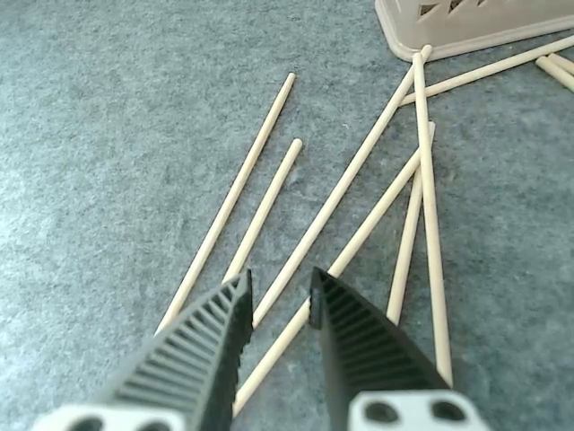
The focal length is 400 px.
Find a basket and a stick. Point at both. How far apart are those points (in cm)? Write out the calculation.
Basket: at (457, 27), depth ≈ 22.8 cm
Stick: at (206, 247), depth ≈ 21.4 cm
Offset in the image plane ≈ 18.4 cm
Depth offset = 22.8 - 21.4 = 1.4 cm
Straight-line distance = √(offset in the image plane² + depth offset²) = √(18.4² + 1.4²) = 18.5 cm
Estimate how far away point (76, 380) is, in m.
0.198
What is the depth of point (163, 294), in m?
0.210
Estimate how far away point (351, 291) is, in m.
0.120
